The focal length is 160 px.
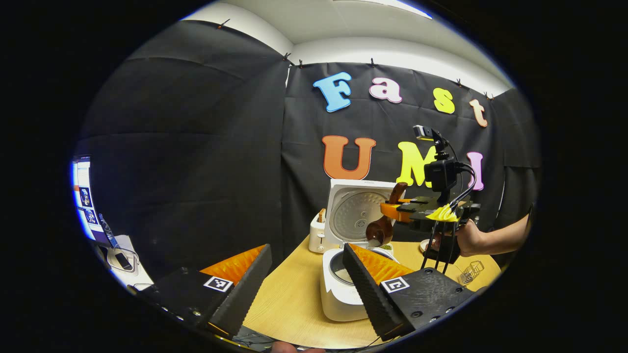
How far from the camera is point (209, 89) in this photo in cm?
48.0

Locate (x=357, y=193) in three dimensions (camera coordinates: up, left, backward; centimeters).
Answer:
(-4.8, -12.2, -41.4)

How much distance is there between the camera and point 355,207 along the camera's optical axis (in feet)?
1.423

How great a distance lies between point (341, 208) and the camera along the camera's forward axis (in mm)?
433

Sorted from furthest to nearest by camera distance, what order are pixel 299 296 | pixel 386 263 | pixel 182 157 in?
pixel 182 157 → pixel 299 296 → pixel 386 263

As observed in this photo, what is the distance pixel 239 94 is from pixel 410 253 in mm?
1250

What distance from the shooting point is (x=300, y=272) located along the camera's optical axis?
1.614 ft

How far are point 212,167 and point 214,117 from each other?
257mm

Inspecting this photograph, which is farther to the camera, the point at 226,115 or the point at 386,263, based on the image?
the point at 226,115

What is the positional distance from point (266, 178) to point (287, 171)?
6.25 inches

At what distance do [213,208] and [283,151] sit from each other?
560mm

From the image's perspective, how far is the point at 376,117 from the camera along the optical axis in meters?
0.840

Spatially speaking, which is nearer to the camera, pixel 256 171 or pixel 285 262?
pixel 285 262

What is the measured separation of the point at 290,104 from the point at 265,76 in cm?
28.3

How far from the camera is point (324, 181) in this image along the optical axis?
93.2cm

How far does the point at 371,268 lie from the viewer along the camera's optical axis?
0.300 feet

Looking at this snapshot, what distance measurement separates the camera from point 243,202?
744 millimetres

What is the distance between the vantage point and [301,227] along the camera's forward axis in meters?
0.986

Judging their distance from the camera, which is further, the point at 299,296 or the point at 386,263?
the point at 299,296

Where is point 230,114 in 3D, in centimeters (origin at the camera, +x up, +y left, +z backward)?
(34.2, 39.1, -61.4)

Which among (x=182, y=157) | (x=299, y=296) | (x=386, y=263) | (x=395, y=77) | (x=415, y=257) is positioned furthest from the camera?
(x=395, y=77)

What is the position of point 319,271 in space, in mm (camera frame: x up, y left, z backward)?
(-410, -27, -509)

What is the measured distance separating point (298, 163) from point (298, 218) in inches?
15.91
